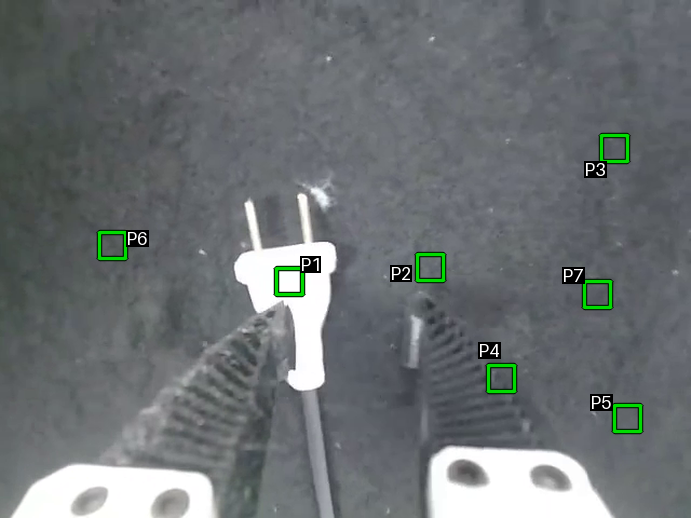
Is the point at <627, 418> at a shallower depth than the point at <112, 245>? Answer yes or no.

No.

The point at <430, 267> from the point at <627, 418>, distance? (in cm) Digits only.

7.9

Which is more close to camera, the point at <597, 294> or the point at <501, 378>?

point at <501, 378>

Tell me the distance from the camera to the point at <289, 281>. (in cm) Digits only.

11.9

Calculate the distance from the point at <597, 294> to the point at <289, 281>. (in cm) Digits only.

8.6

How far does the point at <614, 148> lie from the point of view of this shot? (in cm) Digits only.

12.7

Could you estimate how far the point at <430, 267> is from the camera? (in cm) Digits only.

13.1

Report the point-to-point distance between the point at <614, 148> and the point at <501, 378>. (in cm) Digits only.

7.1

